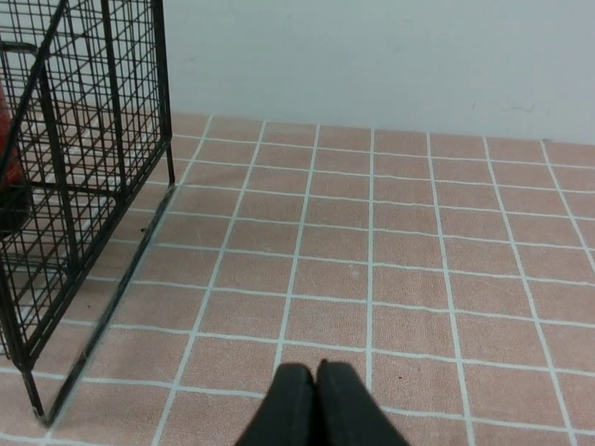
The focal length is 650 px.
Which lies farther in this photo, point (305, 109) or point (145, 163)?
point (305, 109)

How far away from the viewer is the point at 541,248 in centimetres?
45.8

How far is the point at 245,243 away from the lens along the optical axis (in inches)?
17.98

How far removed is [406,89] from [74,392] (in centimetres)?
39.8

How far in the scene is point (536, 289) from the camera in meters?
0.418

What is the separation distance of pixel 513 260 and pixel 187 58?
1.130 ft

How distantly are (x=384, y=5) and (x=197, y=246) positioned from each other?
266 mm

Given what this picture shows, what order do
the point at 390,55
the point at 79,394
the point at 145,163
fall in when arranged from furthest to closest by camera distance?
the point at 390,55, the point at 145,163, the point at 79,394

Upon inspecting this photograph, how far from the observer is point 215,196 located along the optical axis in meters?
0.512

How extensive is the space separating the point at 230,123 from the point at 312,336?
313mm

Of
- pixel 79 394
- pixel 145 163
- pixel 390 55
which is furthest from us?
pixel 390 55

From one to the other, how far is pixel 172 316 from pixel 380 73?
12.41 inches

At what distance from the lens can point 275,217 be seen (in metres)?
0.488

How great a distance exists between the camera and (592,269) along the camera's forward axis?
1.433 ft

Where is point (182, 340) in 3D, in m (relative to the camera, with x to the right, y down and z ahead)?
(-0.066, 0.068, 0.370)

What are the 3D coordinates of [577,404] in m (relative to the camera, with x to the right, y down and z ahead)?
(0.145, 0.094, 0.335)

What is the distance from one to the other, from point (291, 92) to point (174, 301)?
280mm

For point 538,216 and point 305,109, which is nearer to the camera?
point 538,216

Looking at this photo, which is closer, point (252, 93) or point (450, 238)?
point (450, 238)

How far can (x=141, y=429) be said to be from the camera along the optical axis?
31.6cm

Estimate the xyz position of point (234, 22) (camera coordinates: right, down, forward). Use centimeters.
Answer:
(-5.5, -17.6, 57.7)

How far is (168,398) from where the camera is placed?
1.094ft

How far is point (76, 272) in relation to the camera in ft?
1.142
